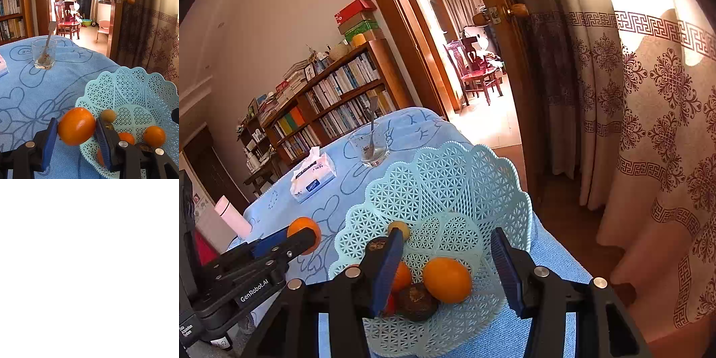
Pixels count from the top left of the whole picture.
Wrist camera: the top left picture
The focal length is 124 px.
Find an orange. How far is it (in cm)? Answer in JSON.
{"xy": [76, 126], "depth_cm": 11.2}
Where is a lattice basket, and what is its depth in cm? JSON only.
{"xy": [134, 85], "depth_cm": 24.1}
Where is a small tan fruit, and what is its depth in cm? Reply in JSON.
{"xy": [108, 115], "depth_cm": 20.6}
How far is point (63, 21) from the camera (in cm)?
263.3
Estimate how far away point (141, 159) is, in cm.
6.4
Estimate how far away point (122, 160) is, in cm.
6.5
